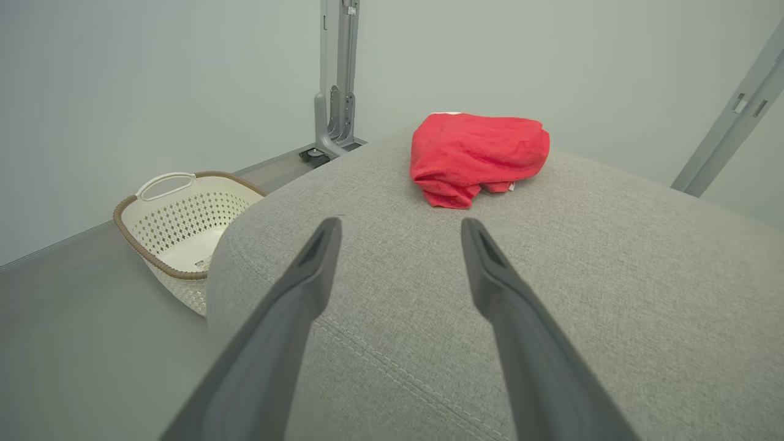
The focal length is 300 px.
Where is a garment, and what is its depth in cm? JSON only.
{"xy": [481, 154], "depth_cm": 32.3}
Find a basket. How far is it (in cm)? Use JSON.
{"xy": [184, 221], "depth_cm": 68.0}
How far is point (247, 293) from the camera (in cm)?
25.3
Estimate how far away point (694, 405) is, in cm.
17.8
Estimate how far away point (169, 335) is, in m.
0.468
